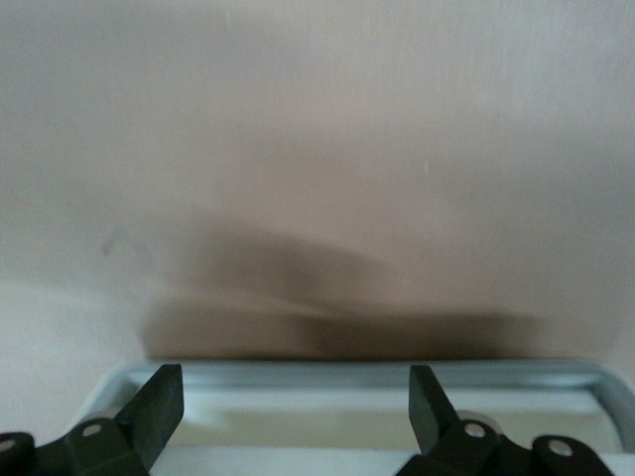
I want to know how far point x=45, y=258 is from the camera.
200mm, roughly.
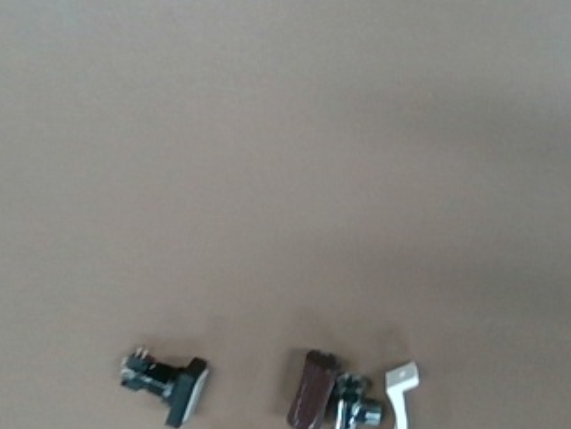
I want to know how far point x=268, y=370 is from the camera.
543mm, roughly.
